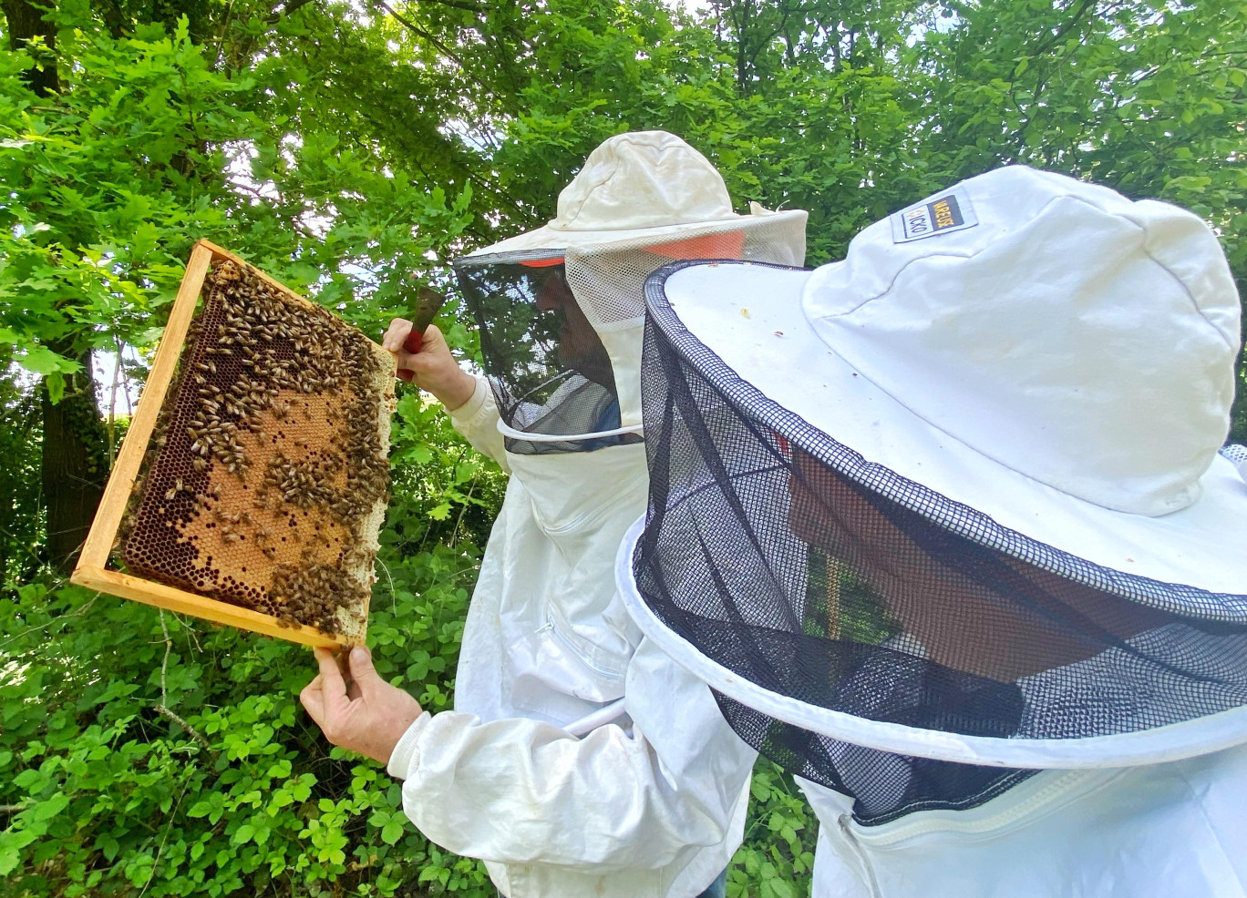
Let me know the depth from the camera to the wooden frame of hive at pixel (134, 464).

72.9 centimeters

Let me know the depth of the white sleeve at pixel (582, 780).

69.9 centimeters

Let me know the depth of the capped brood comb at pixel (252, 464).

85.7 centimeters

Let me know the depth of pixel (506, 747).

73.1 centimeters

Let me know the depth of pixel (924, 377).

51.8 centimeters

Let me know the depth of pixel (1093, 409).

47.3 centimeters

